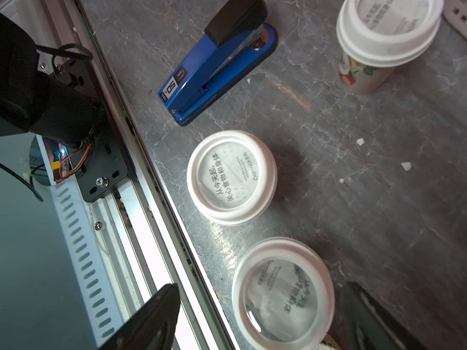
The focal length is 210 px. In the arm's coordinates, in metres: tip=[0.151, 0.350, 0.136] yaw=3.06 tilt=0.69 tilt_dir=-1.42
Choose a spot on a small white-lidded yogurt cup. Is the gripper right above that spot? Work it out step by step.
Small white-lidded yogurt cup: at (231, 165)
Spot straight below the gripper: (272, 271)
Gap right in the picture ≈ -0.032 m
Gap up in the picture ≈ 0.075 m
Picture right, in the arm's axes = (cos(yaw), sin(yaw)) = (cos(3.06), sin(3.06)) = (-0.997, 0.082)
Picture up, in the arm's axes = (-sin(yaw), cos(yaw)) = (-0.082, -0.997)
Move = gap right * picture right + gap up * picture up = -0.032 * (-0.997, 0.082) + 0.075 * (-0.082, -0.997) = (0.026, -0.077) m
Target = tip + move = (0.151, 0.350) + (0.026, -0.077) = (0.177, 0.273) m
Distance to move = sqrt(0.026^2 + (-0.077)^2) = 0.081 m
Lined up (within 0.02 m)? 0.081 >= 0.02, so no
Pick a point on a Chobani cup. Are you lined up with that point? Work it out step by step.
Chobani cup: at (386, 31)
Spot straight below the gripper: (272, 271)
Gap right in the picture ≈ 0.091 m
Gap up in the picture ≈ 0.167 m
Picture right, in the arm's axes = (cos(yaw), sin(yaw)) = (cos(3.06), sin(3.06)) = (-0.997, 0.082)
Picture up, in the arm's axes = (-sin(yaw), cos(yaw)) = (-0.082, -0.997)
Move = gap right * picture right + gap up * picture up = 0.091 * (-0.997, 0.082) + 0.167 * (-0.082, -0.997) = (-0.104, -0.159) m
Target = tip + move = (0.151, 0.350) + (-0.104, -0.159) = (0.047, 0.191) m
Distance to move = sqrt((-0.104)^2 + (-0.159)^2) = 0.190 m
Lined up (within 0.02 m)? 0.190 >= 0.02, so no
